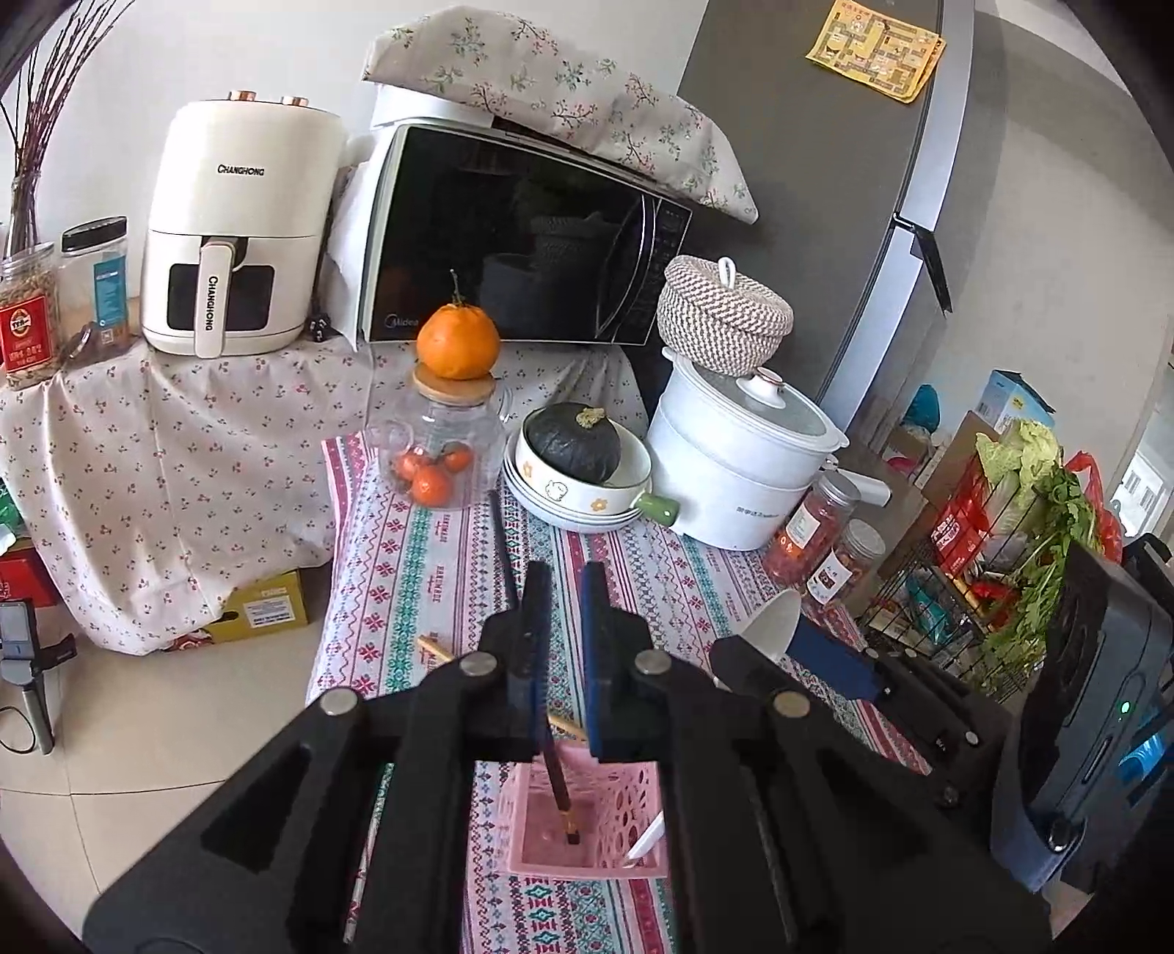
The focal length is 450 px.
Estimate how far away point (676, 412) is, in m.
0.499
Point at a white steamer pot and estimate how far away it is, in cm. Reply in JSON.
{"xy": [756, 425], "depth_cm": 42.9}
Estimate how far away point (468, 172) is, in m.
0.391
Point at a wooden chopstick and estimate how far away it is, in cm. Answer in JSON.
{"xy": [425, 643], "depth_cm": 31.7}
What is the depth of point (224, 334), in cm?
34.0
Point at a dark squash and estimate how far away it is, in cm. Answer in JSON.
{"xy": [569, 435], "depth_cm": 45.3}
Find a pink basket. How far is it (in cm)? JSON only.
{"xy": [613, 800], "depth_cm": 21.6}
